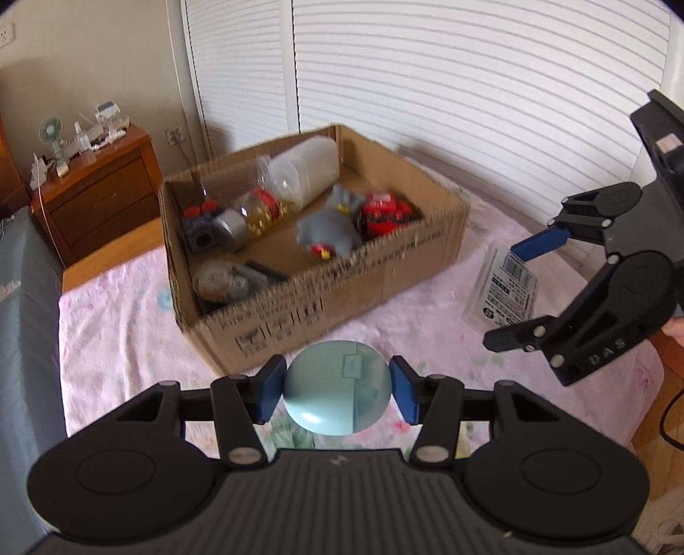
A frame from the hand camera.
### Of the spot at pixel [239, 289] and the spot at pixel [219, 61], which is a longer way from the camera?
The spot at pixel [219, 61]

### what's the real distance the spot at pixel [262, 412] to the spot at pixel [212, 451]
14.6 cm

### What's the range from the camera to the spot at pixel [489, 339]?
18.7 cm

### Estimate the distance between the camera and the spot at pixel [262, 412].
10.1 cm

